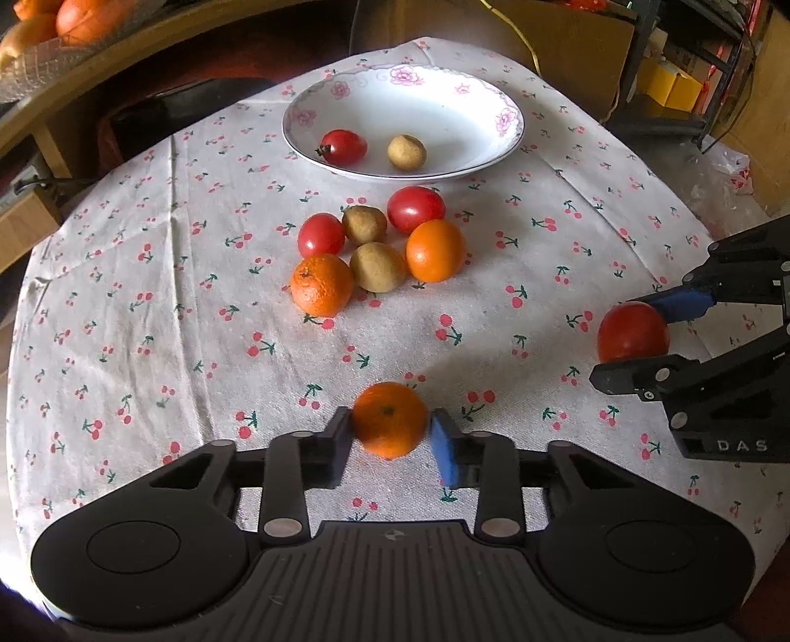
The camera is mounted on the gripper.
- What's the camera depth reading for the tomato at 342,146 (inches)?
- 8.7 inches
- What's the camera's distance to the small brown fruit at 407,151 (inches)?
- 8.6 inches
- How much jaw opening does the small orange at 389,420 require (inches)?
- 1.1 inches
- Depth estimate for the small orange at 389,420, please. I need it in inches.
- 5.3 inches
